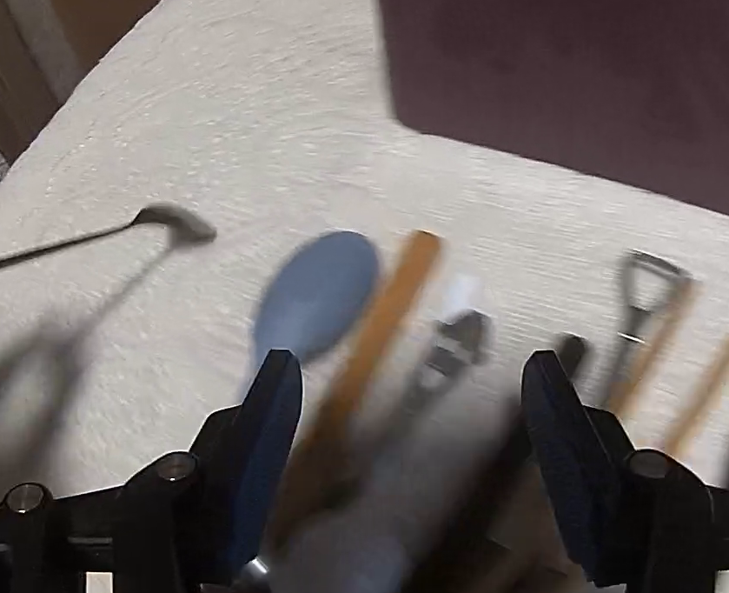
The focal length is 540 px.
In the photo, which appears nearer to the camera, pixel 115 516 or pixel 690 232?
pixel 115 516

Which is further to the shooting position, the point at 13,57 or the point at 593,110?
the point at 13,57

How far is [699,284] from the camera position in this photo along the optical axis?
6.76 inches

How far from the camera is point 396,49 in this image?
19.2 centimetres

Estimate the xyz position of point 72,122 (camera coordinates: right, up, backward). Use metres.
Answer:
(-0.170, 0.093, -0.263)

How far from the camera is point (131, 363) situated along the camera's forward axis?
18.6 centimetres

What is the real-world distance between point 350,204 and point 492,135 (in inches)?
2.57

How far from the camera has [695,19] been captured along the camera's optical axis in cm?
12.5

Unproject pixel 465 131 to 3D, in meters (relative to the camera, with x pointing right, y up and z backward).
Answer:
(0.042, 0.068, -0.213)

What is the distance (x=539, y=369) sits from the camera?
0.359 feet

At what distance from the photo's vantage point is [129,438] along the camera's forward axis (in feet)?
0.562

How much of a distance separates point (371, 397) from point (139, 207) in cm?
13.7

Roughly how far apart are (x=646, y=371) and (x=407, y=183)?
11.6 cm

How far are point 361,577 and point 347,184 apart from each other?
14.8 cm

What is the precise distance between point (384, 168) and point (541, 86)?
0.239ft

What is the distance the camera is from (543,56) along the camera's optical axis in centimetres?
16.5

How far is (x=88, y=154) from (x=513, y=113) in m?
0.212

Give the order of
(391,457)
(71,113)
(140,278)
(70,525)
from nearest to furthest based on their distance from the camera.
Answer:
(70,525) < (391,457) < (140,278) < (71,113)

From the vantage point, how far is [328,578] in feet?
0.441

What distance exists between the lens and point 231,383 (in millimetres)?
178

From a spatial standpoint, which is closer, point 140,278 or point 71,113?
point 140,278

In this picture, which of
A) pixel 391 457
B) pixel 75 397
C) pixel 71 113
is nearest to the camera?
pixel 391 457

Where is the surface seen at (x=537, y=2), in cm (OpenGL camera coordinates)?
(5.5, 9.4, -14.7)
